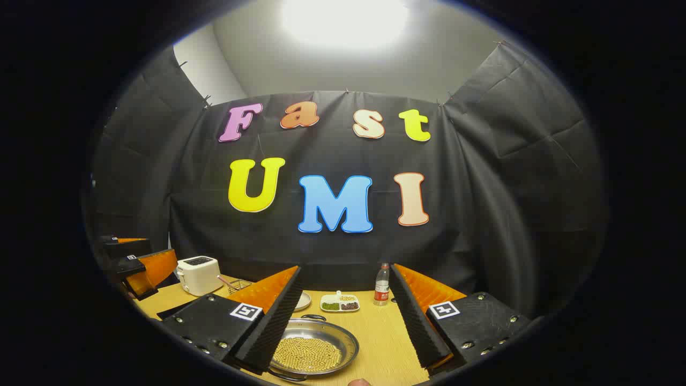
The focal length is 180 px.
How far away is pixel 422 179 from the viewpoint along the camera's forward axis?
85.8cm

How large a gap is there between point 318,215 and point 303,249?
7.80 inches

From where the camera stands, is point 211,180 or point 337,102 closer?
point 211,180

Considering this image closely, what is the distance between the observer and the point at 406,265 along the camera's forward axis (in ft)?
2.529

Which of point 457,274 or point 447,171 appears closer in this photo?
point 457,274

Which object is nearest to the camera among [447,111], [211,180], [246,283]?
[246,283]

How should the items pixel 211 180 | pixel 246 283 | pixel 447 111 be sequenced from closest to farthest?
pixel 246 283 → pixel 211 180 → pixel 447 111

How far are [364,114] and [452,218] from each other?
2.797ft

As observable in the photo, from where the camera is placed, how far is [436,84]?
1725mm

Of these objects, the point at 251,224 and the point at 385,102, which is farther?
the point at 385,102

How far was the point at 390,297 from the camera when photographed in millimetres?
637

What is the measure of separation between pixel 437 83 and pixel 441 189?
2.149m

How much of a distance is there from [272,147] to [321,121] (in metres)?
0.330

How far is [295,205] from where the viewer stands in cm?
80.9

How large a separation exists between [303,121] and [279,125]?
14.5cm

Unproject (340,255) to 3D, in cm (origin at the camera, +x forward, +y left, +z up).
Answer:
(77.3, 2.1, -30.9)

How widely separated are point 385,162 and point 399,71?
6.432 ft

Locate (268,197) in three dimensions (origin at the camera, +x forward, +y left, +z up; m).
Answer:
(0.807, 0.379, 0.000)

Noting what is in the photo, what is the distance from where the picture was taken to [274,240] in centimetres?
76.8

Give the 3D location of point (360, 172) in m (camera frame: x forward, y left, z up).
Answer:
(0.860, -0.080, 0.143)

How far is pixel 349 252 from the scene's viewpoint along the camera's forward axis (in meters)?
0.777

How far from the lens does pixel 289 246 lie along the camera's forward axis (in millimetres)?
767

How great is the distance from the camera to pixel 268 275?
0.732 meters
